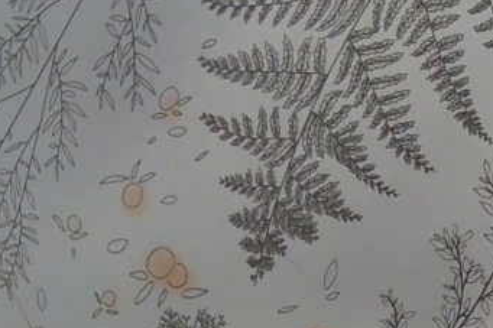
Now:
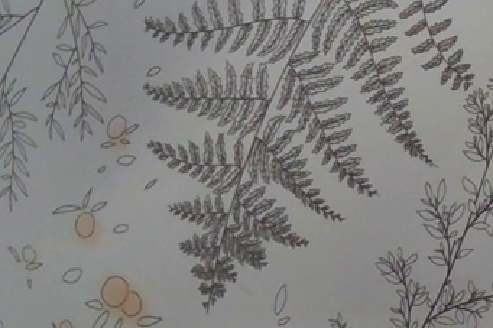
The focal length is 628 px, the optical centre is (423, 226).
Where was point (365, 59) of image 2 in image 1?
[426, 36]
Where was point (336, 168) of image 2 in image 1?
[392, 144]
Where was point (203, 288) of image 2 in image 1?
[251, 261]
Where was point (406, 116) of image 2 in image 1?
[467, 94]
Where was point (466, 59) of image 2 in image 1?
out of view
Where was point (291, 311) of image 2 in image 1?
[341, 286]
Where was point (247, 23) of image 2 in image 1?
out of view
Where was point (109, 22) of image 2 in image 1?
out of view
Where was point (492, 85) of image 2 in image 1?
out of view
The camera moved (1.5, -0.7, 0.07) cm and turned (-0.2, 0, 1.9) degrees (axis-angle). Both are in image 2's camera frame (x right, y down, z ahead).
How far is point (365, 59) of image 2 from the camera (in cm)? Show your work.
Match in image 1: (426, 36)
Lens distortion: small
Without the rotation = (426, 36) rotated by (0.2, 0, -1.9) degrees = (420, 34)
Shift in x = 420 - 365 = 55 px
Pixels from centre = 420 - 423 = -3 px
Depth = (focal length * move right - pixels from centre * move ahead) / shift = (628 * 1.5 - (-3) * 0.07) / 55 = (942 - (-0.21)) / 55 = 942.21 / 55 = 17.1 cm
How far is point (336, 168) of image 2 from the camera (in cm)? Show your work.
Match in image 1: (392, 144)
Lens distortion: small
Without the rotation = (392, 144) rotated by (0.2, 0, -1.9) degrees = (389, 143)
Shift in x = 389 - 336 = 53 px
Pixels from centre = 389 - 423 = -34 px
Depth = (focal length * move right - pixels from centre * move ahead) / shift = (628 * 1.5 - (-34) * 0.07) / 53 = (942 - (-2.38)) / 53 = 944.38 / 53 = 17.8 cm
